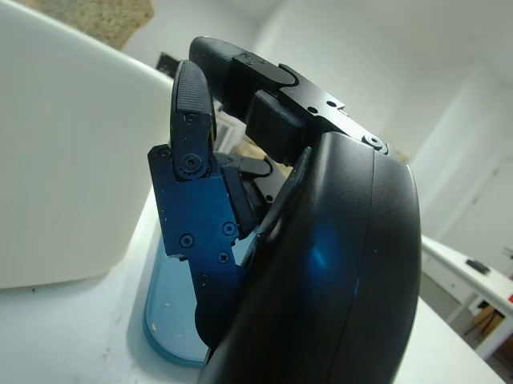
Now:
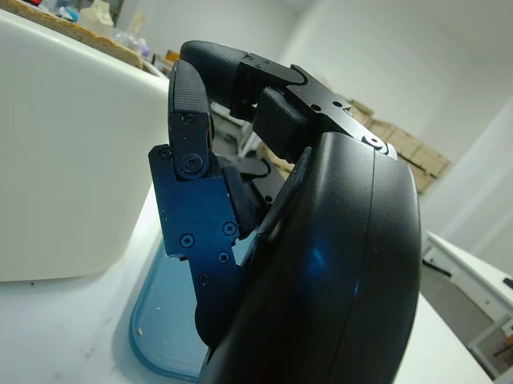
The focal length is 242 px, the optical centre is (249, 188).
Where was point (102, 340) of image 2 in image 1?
[116, 339]
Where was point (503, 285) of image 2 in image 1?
[467, 266]
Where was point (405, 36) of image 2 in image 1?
[361, 44]
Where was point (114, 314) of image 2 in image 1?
[123, 314]
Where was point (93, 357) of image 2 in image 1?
[110, 356]
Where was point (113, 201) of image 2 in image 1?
[120, 195]
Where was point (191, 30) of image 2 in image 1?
[155, 38]
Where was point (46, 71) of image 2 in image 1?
[62, 59]
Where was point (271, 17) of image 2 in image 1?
[235, 26]
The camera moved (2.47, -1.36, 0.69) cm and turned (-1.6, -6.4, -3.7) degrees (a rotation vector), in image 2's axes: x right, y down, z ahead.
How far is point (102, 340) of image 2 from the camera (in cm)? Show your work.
Same point in image 1: (116, 339)
Lens distortion: small
Corrected for the turn = (116, 339) rotated by (1.6, 6.4, 3.7) degrees = (143, 315)
Shift in x = 143 - 102 = 41 px
Pixels from centre = 143 - 249 = -106 px
Depth = (focal length * move right - pixels from centre * move ahead) / shift = (242 * 2.47 - (-106) * 0.69) / 41 = (597.74 - (-73.14)) / 41 = 670.88 / 41 = 16.4 cm
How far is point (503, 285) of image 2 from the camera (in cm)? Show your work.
Same point in image 1: (467, 266)
Lens distortion: too large to triangulate
Depth by eye: about 105.1 cm
